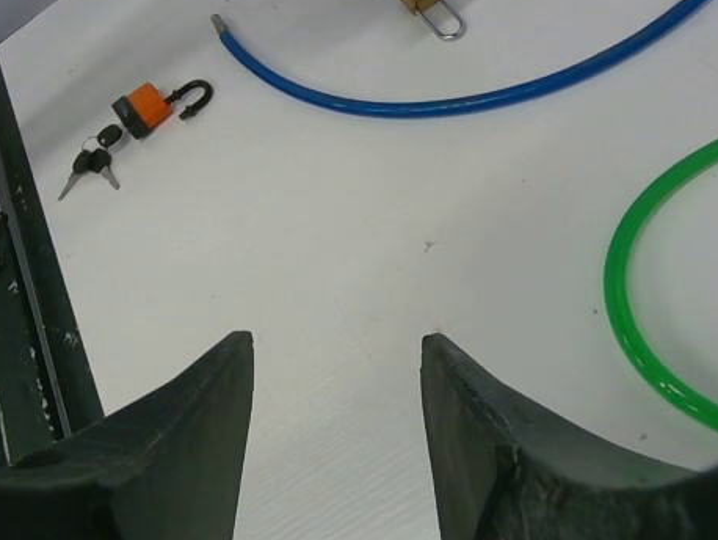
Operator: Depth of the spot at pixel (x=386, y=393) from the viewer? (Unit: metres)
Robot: The camera is 0.383 m from the spot at pixel (x=386, y=393).
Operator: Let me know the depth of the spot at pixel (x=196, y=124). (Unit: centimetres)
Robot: That's 54.1 cm.
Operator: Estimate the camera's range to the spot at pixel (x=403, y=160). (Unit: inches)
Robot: Close to 17.8 in.
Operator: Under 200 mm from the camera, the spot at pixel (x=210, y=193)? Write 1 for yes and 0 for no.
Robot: 0
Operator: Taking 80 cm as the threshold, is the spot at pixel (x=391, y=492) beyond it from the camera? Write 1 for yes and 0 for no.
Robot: 0
